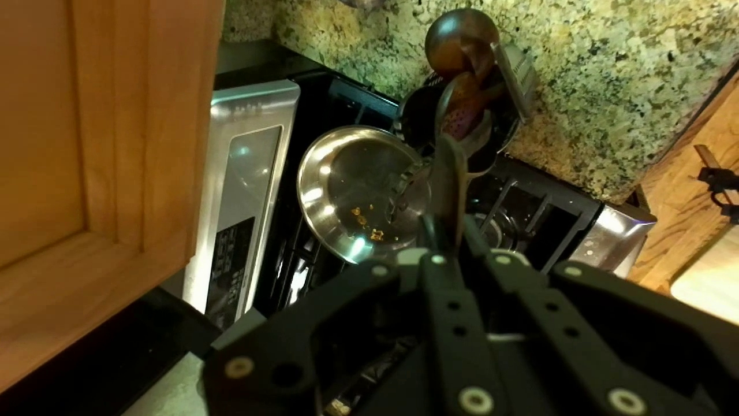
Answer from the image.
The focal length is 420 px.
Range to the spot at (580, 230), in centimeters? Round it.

64 cm

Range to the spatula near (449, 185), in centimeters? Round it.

15 cm

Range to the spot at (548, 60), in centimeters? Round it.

59 cm

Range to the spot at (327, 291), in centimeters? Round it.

11 cm

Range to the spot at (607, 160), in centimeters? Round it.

60 cm

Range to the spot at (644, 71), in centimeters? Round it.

55 cm

